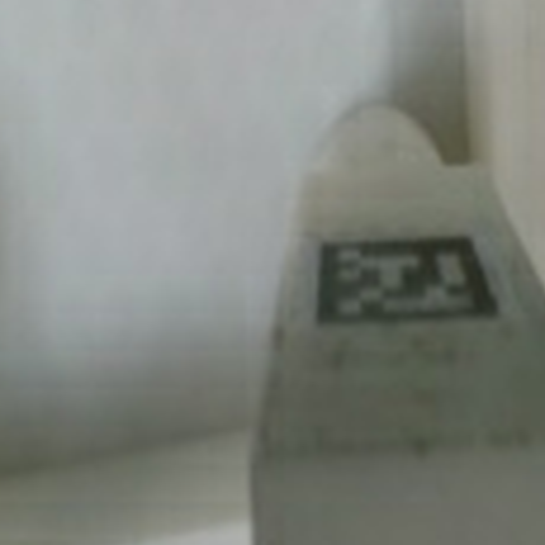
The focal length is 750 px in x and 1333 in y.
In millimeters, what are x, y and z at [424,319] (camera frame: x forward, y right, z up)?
(73, 15, -3)

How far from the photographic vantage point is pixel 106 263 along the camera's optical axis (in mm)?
160

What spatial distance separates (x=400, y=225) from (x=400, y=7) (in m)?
0.061

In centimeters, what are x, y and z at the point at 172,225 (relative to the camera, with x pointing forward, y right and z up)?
(15.8, -2.0, 0.6)

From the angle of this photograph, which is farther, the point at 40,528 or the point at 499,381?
the point at 40,528

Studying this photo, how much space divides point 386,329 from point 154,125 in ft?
0.303

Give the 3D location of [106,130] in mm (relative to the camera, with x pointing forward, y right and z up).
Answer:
(156, -33, 16)

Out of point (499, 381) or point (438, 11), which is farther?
point (438, 11)

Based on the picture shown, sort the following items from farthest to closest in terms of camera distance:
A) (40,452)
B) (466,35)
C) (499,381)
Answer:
(40,452), (466,35), (499,381)

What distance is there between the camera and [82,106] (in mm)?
156

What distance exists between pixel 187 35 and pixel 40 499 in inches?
2.40

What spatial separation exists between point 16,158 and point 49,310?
19mm

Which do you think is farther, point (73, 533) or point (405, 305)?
point (73, 533)

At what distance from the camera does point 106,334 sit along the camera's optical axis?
0.534ft

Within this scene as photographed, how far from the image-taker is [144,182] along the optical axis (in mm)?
157

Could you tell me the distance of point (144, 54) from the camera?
154 millimetres

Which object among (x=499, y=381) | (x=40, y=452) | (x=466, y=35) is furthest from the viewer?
(x=40, y=452)

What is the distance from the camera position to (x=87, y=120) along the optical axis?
15.7cm

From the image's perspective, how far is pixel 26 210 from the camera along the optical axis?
16.0 cm

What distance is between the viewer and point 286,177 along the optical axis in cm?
15.5

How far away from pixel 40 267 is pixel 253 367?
45 mm

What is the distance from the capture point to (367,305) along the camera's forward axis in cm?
7.6

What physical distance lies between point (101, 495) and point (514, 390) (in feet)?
0.366
